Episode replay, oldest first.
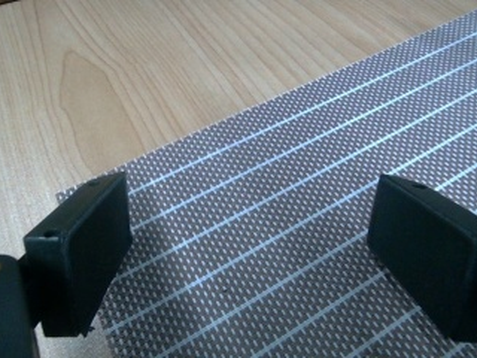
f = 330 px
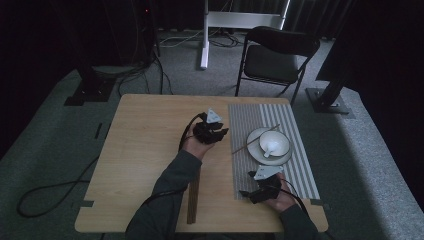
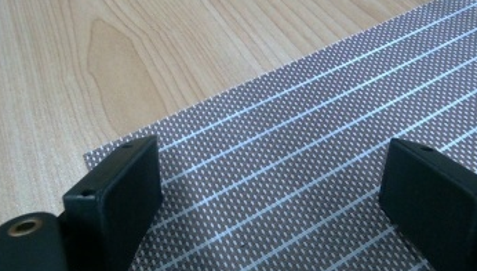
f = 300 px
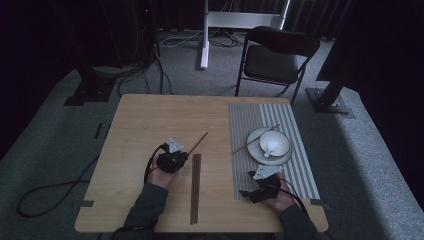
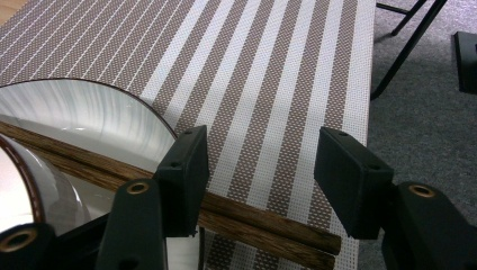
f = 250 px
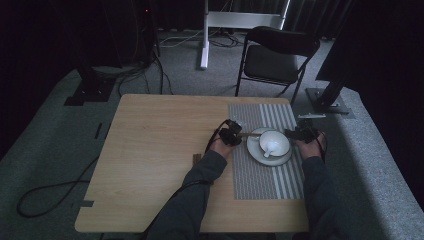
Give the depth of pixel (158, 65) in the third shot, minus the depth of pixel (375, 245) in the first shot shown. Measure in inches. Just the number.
1.1

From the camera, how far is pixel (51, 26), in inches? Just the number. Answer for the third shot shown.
5.8

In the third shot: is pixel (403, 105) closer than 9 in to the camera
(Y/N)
Y

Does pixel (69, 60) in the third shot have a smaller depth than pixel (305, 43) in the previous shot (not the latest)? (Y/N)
Y

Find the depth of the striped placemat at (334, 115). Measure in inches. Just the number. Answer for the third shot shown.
4.7

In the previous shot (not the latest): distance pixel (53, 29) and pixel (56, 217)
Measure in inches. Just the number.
8.5

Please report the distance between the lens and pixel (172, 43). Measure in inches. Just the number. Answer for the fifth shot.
7.5

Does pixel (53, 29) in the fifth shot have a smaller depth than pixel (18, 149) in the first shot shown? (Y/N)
N

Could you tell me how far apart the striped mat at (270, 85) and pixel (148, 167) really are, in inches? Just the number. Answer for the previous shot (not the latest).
3.8

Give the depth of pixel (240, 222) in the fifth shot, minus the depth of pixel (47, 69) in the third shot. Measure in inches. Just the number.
-1.8

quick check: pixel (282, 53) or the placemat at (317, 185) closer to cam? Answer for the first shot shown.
placemat at (317, 185)

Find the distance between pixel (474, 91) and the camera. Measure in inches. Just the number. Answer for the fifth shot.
33.5

